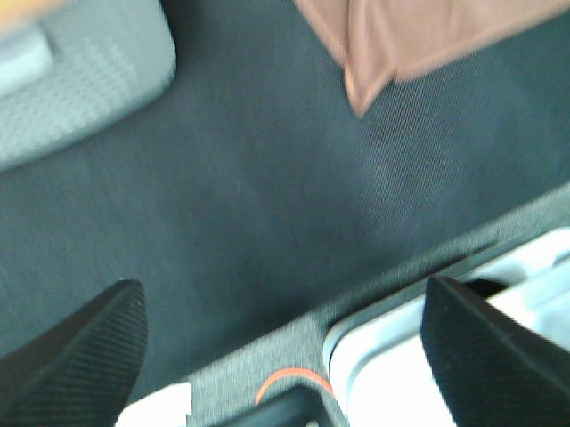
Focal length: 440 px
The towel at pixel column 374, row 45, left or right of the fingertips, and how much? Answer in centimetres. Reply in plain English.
The left/right gap between the gripper fingers and the towel at pixel column 374, row 45 measures 8.0 centimetres to the right.

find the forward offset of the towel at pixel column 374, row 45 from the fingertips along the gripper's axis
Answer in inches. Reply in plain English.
Counting only the direction the gripper points, the towel at pixel column 374, row 45 is ahead of the jaw tips by 11.1 inches.

